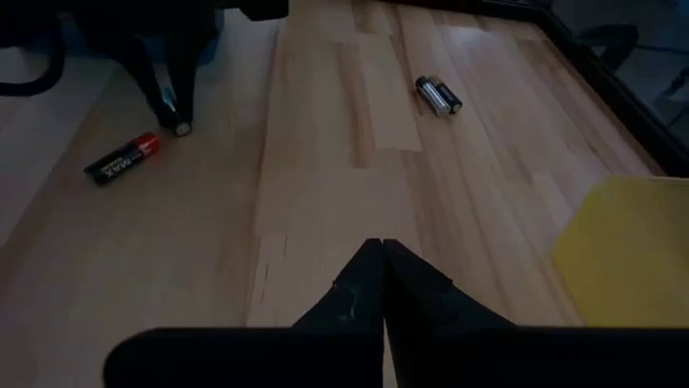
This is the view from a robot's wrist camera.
Prompt: What's the distance to pixel (96, 56) from the camera position? Tell me briefly.
Response: Roughly 31.9 cm.

Prompt: How much distance separates the camera from pixel (528, 26)? Tell me briefly.
Response: Close to 52.5 cm.

Prompt: Compare the depth of pixel (585, 259) and pixel (671, 66). Which is farther? Answer in a sentence.
Response: My answer is pixel (671, 66).

Prompt: Taking depth into account, what's the distance between pixel (528, 26) and pixel (96, 56)? Tell me briefly.
Response: 56.2 cm

